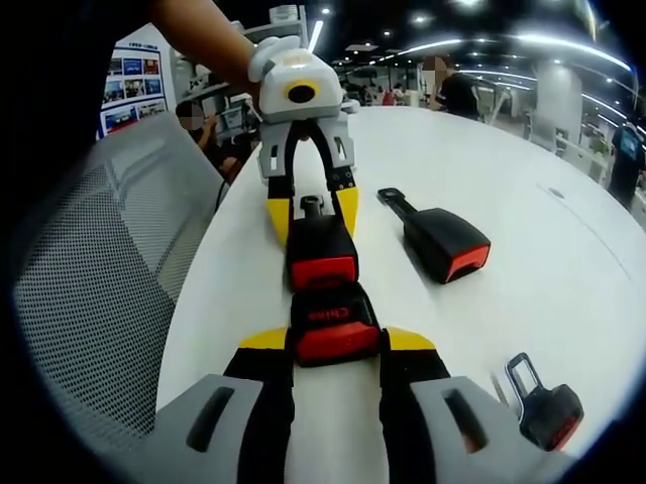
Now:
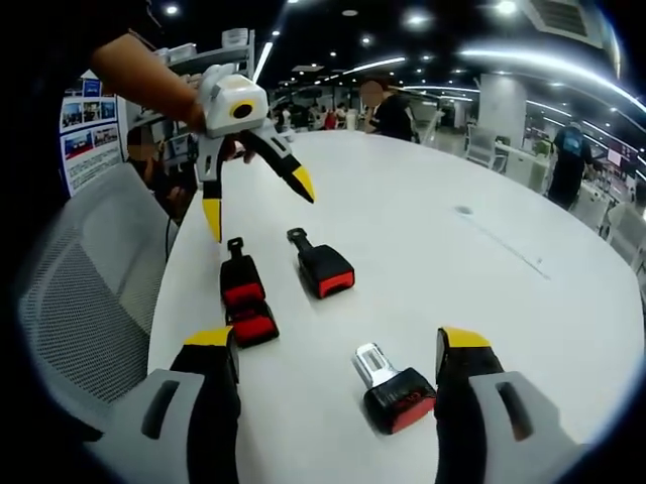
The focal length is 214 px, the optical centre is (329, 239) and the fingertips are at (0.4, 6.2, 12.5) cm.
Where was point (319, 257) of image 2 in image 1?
[438, 224]
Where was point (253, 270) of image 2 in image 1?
[346, 238]
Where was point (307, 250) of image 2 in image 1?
[416, 214]
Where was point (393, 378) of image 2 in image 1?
[549, 400]
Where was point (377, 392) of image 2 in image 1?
[531, 422]
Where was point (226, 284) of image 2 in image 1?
[297, 253]
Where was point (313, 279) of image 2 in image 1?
[437, 254]
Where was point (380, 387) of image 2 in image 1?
[533, 414]
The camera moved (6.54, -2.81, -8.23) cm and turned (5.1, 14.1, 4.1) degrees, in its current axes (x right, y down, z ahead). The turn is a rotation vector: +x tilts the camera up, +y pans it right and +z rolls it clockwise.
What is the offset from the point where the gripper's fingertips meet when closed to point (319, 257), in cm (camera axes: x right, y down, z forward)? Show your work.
Match in image 1: (438, 224)
Lens distortion: too large to triangulate
Depth by eye ~ 26.8 cm
Right of the camera = (x - centre x) * depth / focal length = (319 - 329) * 26.8 / 214 = -1.3 cm
Down from the camera = (y - centre y) * depth / focal length = (257 - 239) * 26.8 / 214 = 2.3 cm
From the fingertips = (right, down, depth) - fingertips = (-1.3, 2.3, 26.8) - (0.4, 6.2, 12.5) = (-1.7, -3.9, 14.3) cm
Would the fingertips close on that exact spot? no
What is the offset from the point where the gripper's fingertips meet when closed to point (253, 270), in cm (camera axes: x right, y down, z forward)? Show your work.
Match in image 1: (346, 238)
Lens distortion: too large to triangulate
Depth by eye ~ 25.4 cm
Right of the camera ~ -9.5 cm
Down from the camera ~ 4.0 cm
From the fingertips = (right, down, depth) - fingertips = (-9.5, 4.0, 25.4) - (0.4, 6.2, 12.5) = (-9.9, -2.2, 12.9) cm
Would the fingertips close on that exact spot? no
